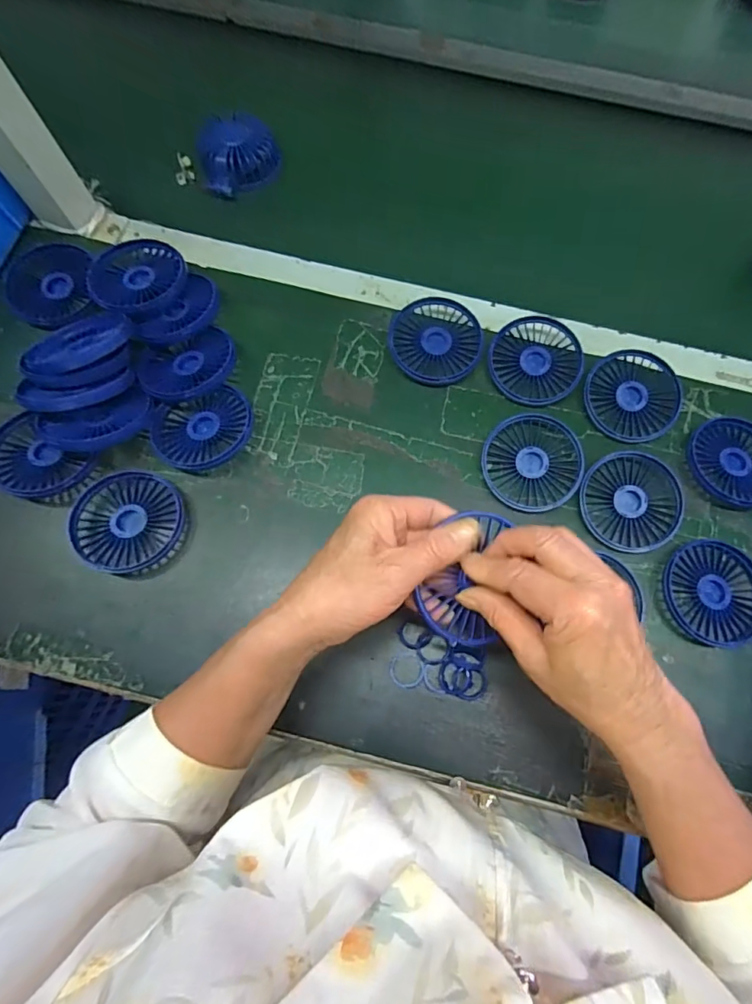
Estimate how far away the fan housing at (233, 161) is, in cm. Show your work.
Edges: (234, 114), (234, 199)
Actual size ≈ 9.7 cm
Size in the image = 199 - 114 = 85 px
Focal length ≈ 490 px
Distance from the camera = focal length * actual size / size in the image = 490 * 9.7 / 85 = 55.9 cm
